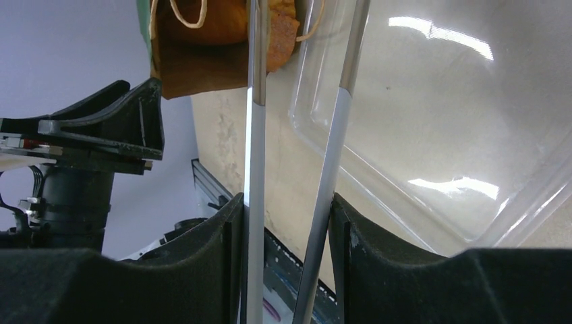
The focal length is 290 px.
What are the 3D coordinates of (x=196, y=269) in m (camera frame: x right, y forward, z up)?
(-0.020, 0.063, -0.022)

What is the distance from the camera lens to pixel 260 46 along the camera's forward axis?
13.4cm

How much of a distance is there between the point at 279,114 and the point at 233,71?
3.24 inches

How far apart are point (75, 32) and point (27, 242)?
520 mm

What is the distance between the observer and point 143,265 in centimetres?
4.2

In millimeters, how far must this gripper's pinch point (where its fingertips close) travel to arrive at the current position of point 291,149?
250

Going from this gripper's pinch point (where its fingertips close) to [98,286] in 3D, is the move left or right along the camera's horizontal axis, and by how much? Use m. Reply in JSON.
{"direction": "left", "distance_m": 0.023}

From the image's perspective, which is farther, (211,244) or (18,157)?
(18,157)

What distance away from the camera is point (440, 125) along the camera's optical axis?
22.0 cm

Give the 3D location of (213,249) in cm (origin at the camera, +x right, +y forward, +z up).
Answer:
(-2.1, 7.8, -2.2)

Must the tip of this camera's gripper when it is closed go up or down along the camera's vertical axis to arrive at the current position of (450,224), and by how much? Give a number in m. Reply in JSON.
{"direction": "down", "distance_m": 0.031}

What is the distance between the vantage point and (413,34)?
220mm

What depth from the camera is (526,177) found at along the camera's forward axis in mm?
183

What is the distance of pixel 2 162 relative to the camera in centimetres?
20.9

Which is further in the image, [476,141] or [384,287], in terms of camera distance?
[476,141]

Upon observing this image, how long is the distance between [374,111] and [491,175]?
109 mm

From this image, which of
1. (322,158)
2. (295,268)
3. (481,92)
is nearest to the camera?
(481,92)

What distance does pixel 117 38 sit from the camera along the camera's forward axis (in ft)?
2.009

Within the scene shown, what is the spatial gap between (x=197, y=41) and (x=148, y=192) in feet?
1.645

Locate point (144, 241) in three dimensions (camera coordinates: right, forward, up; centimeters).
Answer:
(-41.3, 81.0, -21.1)

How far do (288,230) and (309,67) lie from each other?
0.253m

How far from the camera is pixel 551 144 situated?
0.553 feet

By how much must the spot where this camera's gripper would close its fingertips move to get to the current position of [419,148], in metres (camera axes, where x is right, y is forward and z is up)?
(0.107, 0.090, 0.030)

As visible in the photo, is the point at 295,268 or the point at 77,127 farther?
the point at 295,268

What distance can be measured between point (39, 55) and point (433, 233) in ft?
2.379

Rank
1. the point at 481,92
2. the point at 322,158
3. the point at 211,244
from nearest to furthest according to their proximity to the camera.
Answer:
1. the point at 211,244
2. the point at 481,92
3. the point at 322,158

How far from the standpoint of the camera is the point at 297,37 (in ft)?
0.985
